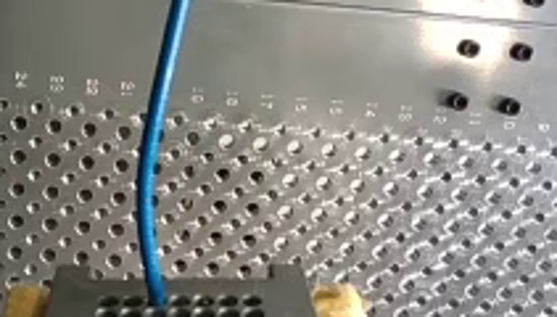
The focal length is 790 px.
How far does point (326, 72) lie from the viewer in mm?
457

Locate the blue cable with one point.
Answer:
(162, 96)

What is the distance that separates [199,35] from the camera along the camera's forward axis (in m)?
0.442

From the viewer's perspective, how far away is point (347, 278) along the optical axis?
494 mm

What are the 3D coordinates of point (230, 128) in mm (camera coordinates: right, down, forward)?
(-27, -18, 458)

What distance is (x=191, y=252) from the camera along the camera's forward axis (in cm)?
47.5

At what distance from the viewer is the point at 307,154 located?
468mm

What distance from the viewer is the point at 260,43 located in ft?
1.469

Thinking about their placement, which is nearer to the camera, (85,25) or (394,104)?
(85,25)

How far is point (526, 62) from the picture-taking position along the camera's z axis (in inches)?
18.56

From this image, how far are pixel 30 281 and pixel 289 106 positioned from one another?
0.187 meters

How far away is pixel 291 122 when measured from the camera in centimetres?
46.2

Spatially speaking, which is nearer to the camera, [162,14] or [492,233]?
[162,14]

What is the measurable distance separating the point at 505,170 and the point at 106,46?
0.242 metres

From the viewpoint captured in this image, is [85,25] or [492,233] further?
[492,233]

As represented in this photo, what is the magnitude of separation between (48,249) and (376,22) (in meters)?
0.230

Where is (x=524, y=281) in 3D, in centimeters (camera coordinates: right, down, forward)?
(14.9, 7.6, 51.0)

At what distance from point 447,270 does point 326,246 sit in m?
0.076
